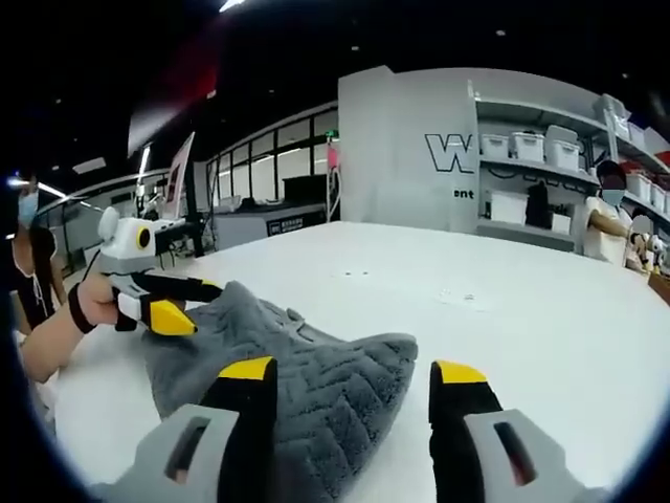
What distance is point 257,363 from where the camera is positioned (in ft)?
0.301

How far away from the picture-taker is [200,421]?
0.044 metres

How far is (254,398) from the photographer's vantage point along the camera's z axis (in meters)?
0.066

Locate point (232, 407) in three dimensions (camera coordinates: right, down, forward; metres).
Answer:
(-0.039, 0.051, 0.058)

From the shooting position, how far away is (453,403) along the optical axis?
6.3 cm

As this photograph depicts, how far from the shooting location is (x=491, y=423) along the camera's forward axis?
44mm

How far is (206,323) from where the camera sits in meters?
0.196

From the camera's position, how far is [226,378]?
0.074m

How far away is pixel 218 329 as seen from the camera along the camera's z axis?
7.49 inches

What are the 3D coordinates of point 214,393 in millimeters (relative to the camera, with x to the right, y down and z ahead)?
(-51, 51, 63)

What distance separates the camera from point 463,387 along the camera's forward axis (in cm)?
6.9
